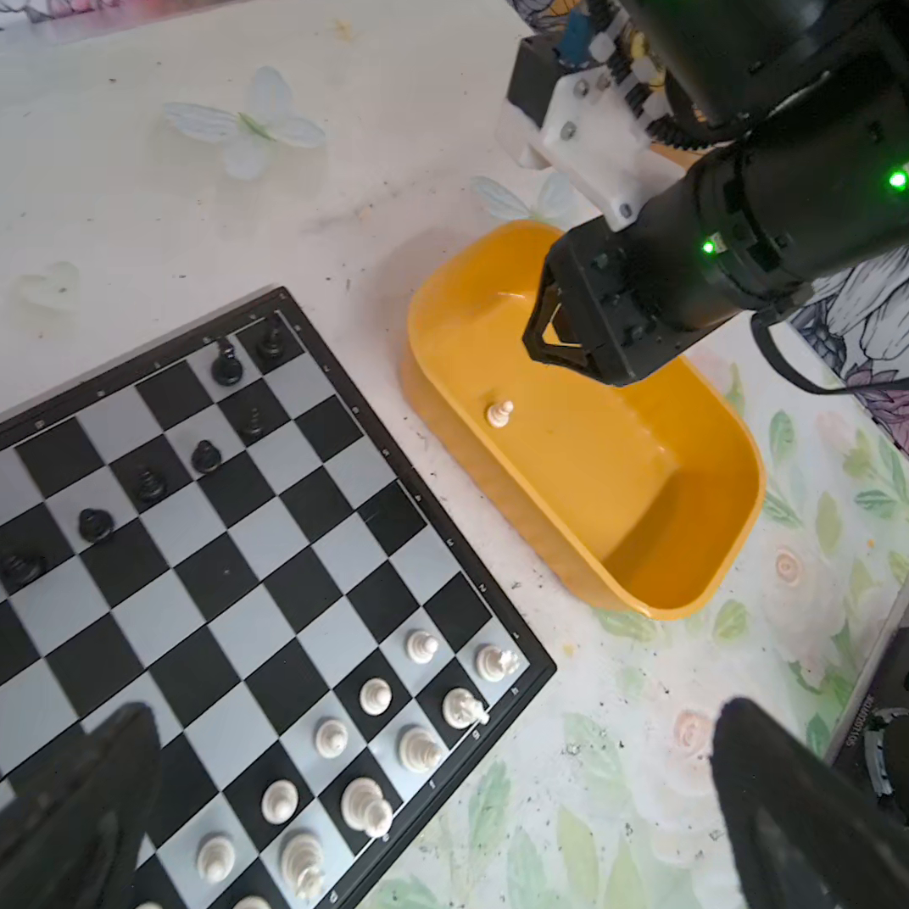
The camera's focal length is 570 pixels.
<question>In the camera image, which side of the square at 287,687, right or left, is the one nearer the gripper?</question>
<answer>Right</answer>
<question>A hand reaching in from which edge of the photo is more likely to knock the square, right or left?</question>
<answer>Left</answer>
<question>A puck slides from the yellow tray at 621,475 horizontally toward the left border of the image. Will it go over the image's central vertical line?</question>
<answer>Yes</answer>
